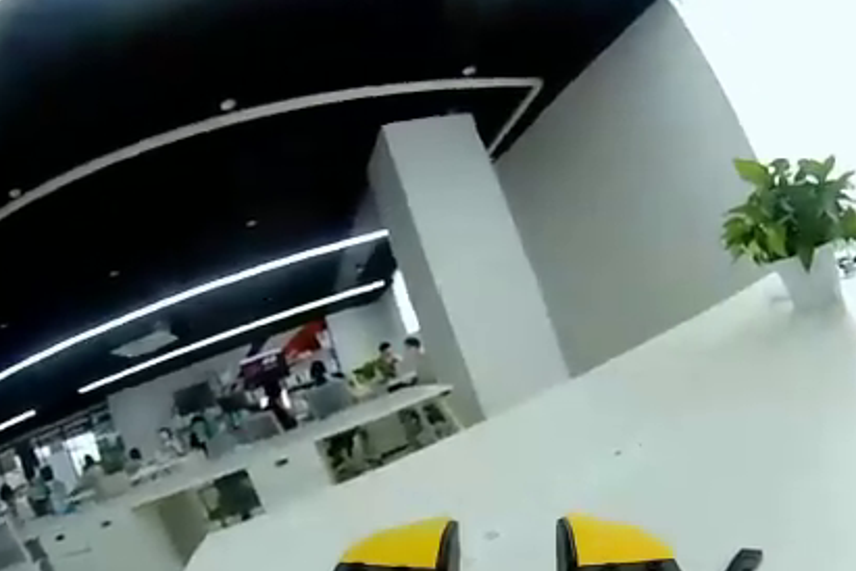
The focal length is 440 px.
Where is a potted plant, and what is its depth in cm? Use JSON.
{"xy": [790, 219], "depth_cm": 77.7}
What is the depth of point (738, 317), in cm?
112.2
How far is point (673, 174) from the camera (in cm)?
264.8
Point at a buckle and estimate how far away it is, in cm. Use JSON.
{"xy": [738, 569], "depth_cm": 23.1}
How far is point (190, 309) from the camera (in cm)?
453.8
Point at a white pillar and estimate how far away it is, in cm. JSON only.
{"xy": [463, 261], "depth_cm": 344.1}
